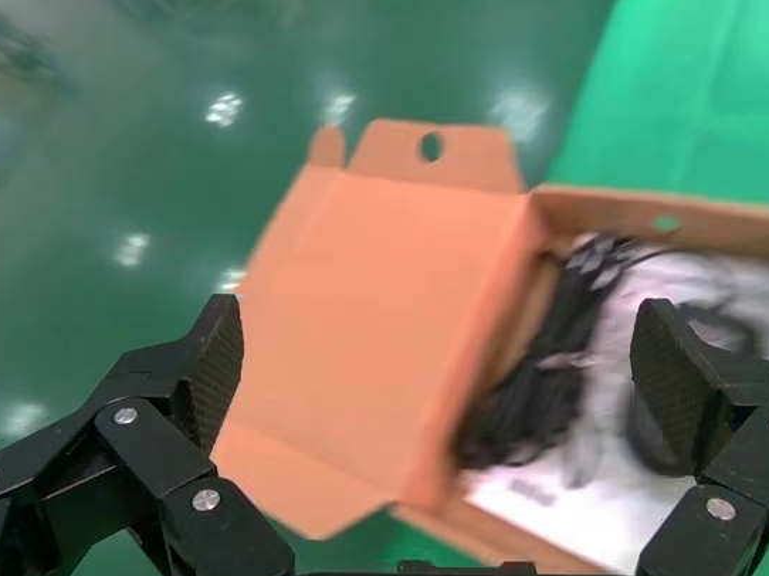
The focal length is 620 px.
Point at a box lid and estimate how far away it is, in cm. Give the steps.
Location: (390, 248)
Edges: (283, 520), (443, 126)
Apparent size = sqrt((443 - 283)^2 + (520 - 126)^2) = 425 px
True size ≈ 31.4 cm
Depth = focal length * true size / apparent size = 620 * 31.4 / 425 = 45.8 cm
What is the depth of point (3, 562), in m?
0.081
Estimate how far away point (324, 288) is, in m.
0.495
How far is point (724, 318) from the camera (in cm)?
37.0
